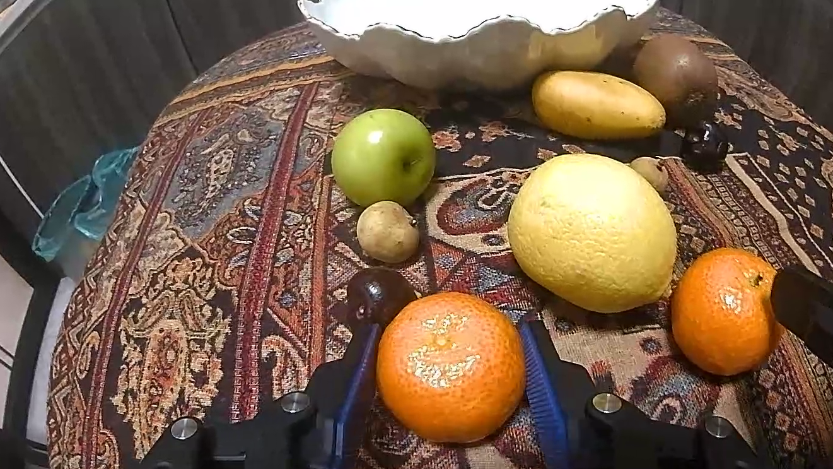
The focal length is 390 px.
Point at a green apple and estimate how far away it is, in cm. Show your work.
Location: (383, 154)
Edges: (331, 158), (435, 156)
Size in pixels = sqrt((435 - 331)^2 + (158 - 156)^2) = 104 px
Real size: about 4.7 cm
Distance from the camera = focal length * real size / size in pixels = 390 * 4.7 / 104 = 17.6 cm
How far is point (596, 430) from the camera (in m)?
0.069
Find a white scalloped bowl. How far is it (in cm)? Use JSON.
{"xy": [400, 31], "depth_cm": 17.8}
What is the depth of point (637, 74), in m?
0.207
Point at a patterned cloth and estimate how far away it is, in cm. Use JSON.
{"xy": [207, 302], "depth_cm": 15.7}
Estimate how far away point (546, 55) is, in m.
0.193
